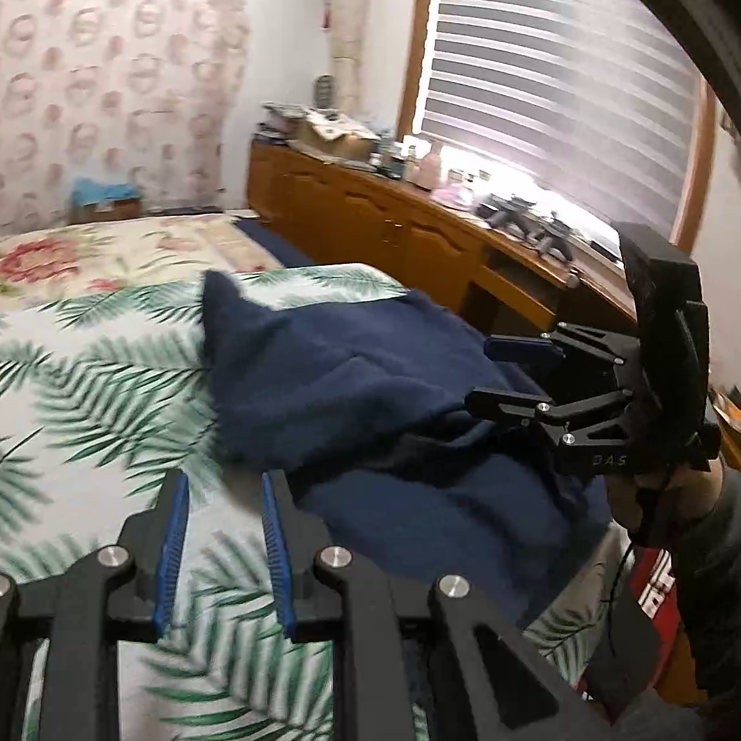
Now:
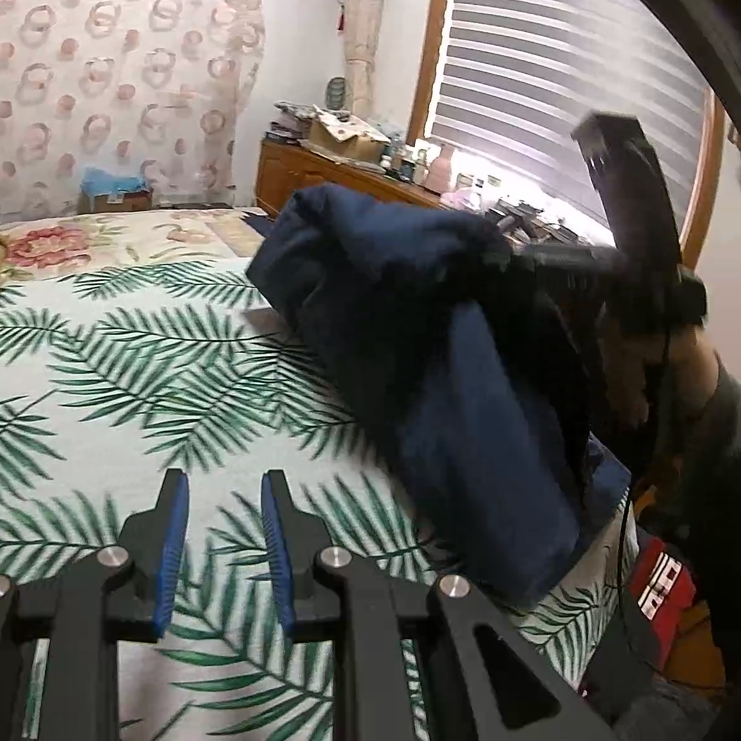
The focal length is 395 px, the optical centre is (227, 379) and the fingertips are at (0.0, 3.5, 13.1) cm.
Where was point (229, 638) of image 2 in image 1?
[215, 675]
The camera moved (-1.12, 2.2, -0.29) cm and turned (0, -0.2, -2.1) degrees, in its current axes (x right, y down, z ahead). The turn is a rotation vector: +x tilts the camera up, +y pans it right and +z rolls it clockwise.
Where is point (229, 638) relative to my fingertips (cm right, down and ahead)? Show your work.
Same point in image 1: (215, 675)
Lens distortion: too large to triangulate
Depth: about 14.8 cm
Right of the camera: about 0.1 cm
Down from the camera: about 11.5 cm
From the fingertips = (right, down, depth) - fingertips = (0.1, 11.5, 14.8) - (0.0, 3.5, 13.1) = (0.1, 8.0, 1.7) cm
Would the fingertips close on that exact spot? no
